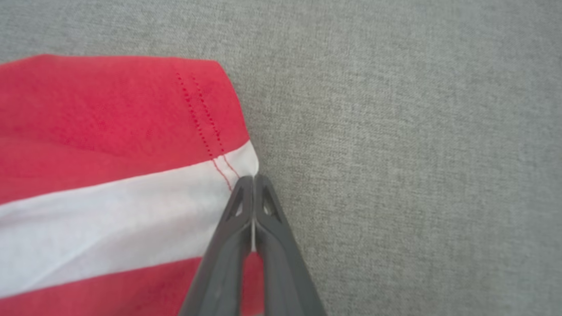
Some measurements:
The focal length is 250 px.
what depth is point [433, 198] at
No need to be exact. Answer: About 11 cm.
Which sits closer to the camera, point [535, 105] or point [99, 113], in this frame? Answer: Point [99, 113].
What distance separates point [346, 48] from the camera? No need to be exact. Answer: About 12 cm.
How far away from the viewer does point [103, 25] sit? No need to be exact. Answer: About 11 cm.
